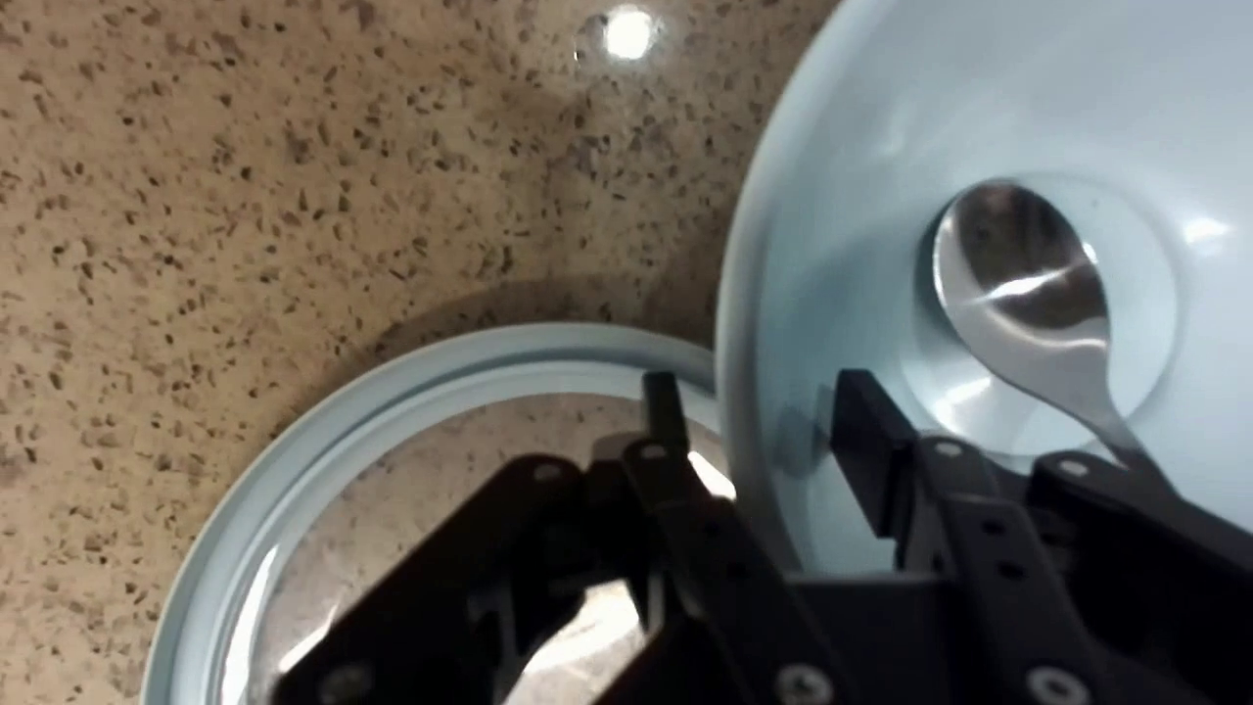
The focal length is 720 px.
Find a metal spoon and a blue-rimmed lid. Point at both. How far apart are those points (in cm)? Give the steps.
Metal spoon: pixel (1028, 285), depth ≈ 18.2 cm
Blue-rimmed lid: pixel (210, 568), depth ≈ 17.1 cm
Gap in the image plane ≈ 21.2 cm
Depth gap = 18.2 − 17.1 = 1.1 cm
Total distance = √(gap in the image plane² + depth gap²) = √(21.2² + 1.1²) = 21.2 cm
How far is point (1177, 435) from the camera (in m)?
0.188
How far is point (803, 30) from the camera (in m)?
0.191
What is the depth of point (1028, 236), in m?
0.181
